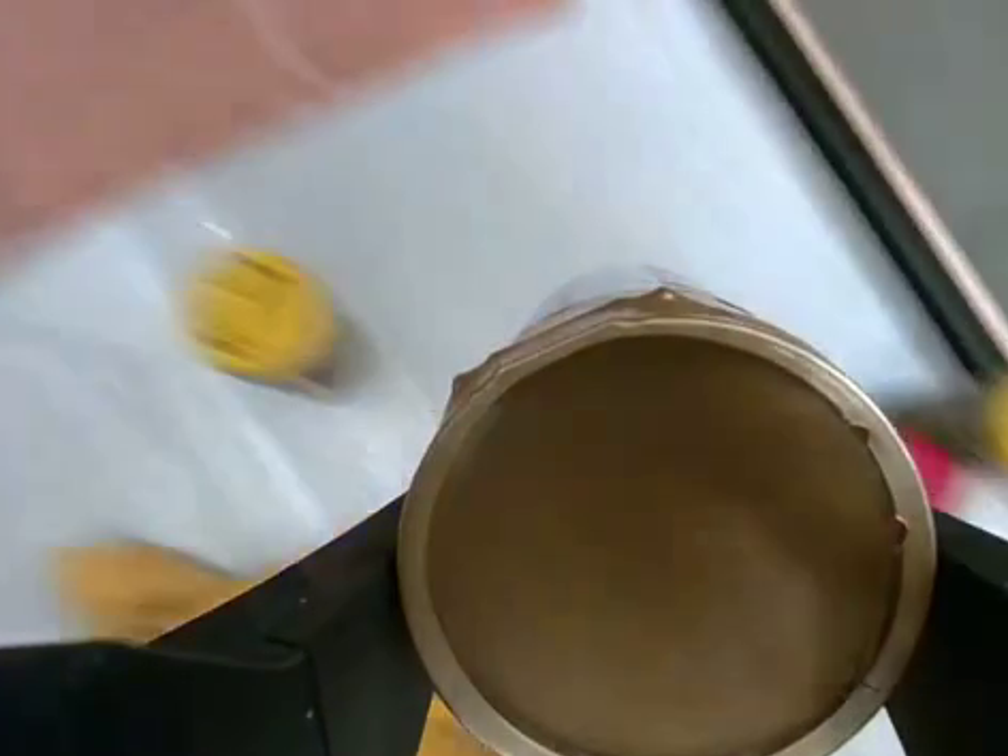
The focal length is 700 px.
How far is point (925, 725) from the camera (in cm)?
8.0
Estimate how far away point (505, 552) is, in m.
0.080
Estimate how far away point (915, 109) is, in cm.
143.1
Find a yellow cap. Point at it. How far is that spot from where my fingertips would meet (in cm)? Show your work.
Where the fingertips would meet: pixel (652, 507), depth ≈ 10.9 cm
Yellow cap: pixel (261, 321), depth ≈ 26.5 cm
Forward = object depth − fingertip depth = 26.5 − 10.9 = 15.6 cm
Right of the fingertips ≈ -13.4 cm
Down from the fingertips ≈ -4.4 cm
Distance = √(forward² + right² + down²) = √(15.6² + (-13.4)² + (-4.4)²) = 21.0 cm
